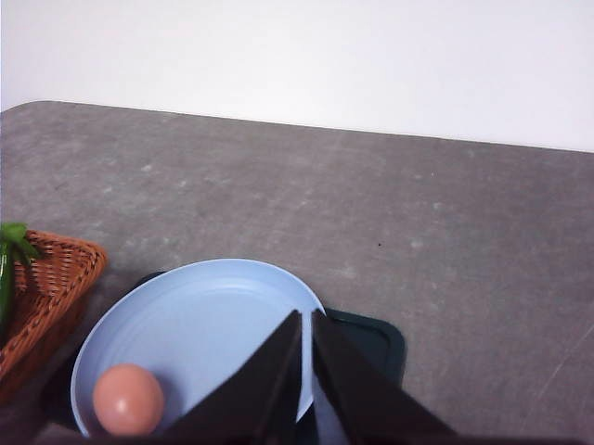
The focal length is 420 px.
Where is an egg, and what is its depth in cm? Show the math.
Pixel: (128, 400)
Opposite edges: (92, 400), (164, 400)
Apparent size = 164 − 92 = 72 px
True size ≈ 4.8 cm
Depth = focal length × true size / apparent size = 420 × 4.8 / 72 = 28.0 cm
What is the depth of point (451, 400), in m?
0.326
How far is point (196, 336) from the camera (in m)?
0.374
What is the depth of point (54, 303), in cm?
33.5
